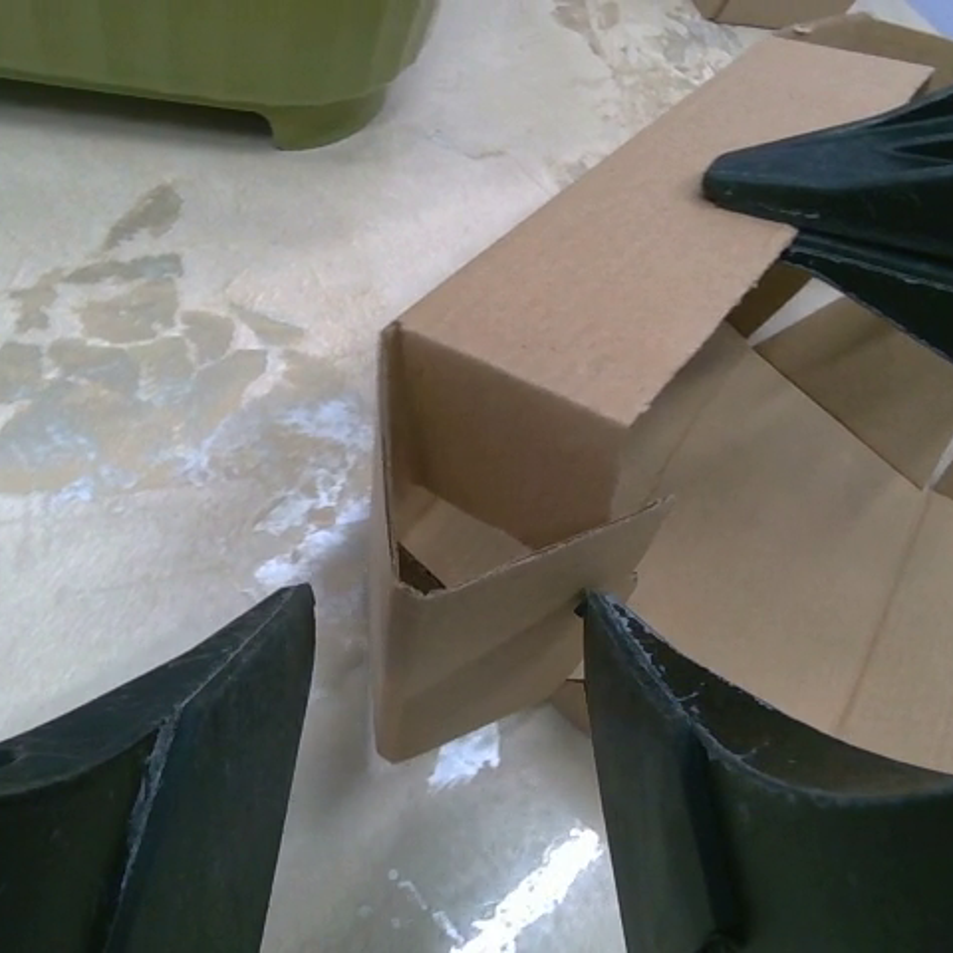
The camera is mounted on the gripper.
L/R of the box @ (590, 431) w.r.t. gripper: Right
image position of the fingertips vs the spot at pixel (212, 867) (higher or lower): Higher
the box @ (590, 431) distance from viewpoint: 0.127 meters
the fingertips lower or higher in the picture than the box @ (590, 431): Lower
